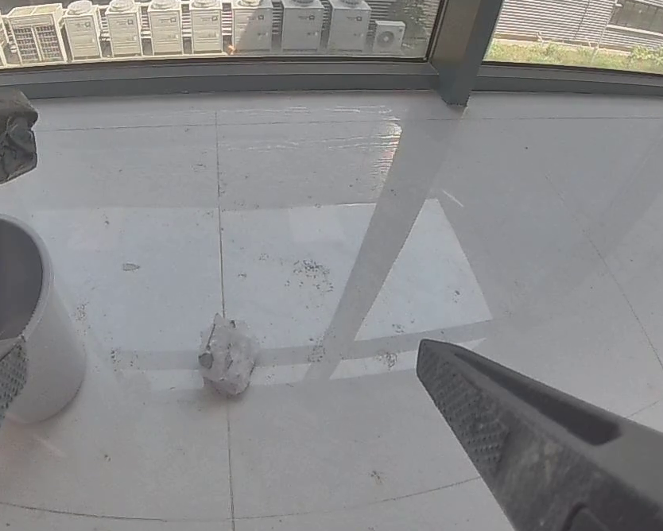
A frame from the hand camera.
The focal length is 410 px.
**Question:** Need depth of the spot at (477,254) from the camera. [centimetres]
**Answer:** 81 cm

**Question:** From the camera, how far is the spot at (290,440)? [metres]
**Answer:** 0.57 m

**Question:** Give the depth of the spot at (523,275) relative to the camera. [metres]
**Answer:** 0.80 m

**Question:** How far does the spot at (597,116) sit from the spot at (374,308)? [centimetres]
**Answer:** 109 cm

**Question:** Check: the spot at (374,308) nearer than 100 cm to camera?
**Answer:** Yes

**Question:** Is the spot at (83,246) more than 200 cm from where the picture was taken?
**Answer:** No

